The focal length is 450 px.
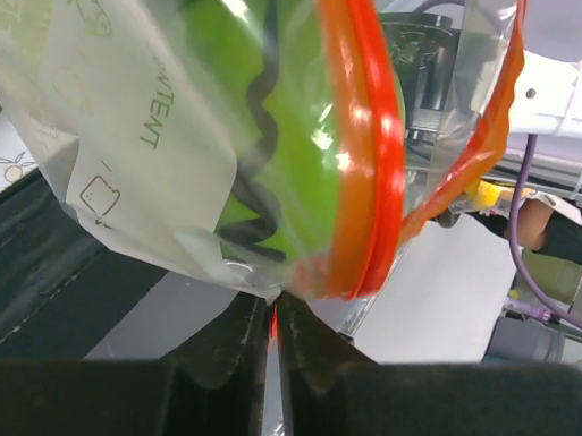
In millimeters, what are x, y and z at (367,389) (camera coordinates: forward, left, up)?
(35, -6, -14)

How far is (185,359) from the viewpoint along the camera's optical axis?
7.7cm

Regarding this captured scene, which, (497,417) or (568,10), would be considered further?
(568,10)

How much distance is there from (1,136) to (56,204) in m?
0.05

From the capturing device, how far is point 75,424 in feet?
0.10

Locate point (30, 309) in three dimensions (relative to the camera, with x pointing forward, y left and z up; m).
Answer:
(0.238, 0.145, -0.051)

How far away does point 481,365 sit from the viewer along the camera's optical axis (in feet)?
0.11

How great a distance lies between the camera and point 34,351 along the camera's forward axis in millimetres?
246

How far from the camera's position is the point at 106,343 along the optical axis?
0.29 m

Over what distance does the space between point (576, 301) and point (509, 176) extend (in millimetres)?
240

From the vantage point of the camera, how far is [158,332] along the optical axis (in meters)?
0.34

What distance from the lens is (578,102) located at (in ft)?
1.00

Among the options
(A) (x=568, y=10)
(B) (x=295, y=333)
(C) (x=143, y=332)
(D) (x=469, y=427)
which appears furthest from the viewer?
(A) (x=568, y=10)

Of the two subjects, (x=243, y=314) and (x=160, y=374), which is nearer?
(x=160, y=374)

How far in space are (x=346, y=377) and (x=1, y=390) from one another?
0.03 m

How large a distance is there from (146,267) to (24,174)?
110 millimetres

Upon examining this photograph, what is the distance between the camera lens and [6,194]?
212 mm

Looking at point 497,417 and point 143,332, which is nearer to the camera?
point 497,417

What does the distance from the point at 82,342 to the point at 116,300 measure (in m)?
0.03

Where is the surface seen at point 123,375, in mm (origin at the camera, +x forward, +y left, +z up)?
(32, 13, -12)

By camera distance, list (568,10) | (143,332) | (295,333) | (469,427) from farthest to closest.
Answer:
(568,10)
(143,332)
(295,333)
(469,427)

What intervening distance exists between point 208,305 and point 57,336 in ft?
0.47

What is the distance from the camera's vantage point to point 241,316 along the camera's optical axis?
103 millimetres
